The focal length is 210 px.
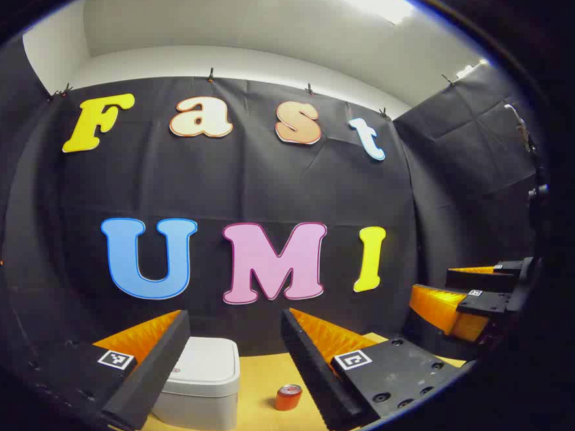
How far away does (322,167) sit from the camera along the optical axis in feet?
2.47

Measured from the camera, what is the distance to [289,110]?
747mm

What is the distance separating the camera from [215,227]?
61.9cm

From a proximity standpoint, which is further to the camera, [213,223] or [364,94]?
[364,94]

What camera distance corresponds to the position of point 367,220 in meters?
0.80

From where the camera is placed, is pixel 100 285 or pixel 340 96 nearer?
pixel 100 285

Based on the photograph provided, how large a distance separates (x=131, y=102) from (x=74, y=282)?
2.807 feet

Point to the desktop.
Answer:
[263, 425]

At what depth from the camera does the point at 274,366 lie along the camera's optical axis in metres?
0.60

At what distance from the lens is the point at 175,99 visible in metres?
0.60

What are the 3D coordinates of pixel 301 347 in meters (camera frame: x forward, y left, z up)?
(0.096, -0.014, -0.084)

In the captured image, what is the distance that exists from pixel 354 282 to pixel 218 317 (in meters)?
0.53

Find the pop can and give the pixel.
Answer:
(288, 396)

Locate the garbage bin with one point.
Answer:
(201, 386)

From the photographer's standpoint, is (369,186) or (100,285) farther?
(369,186)

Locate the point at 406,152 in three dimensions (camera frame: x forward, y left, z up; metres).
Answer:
(0.945, -0.661, 0.366)

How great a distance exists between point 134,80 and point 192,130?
472 mm

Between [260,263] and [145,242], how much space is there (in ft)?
1.26

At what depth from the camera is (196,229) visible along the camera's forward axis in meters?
0.60

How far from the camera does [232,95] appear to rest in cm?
68.1
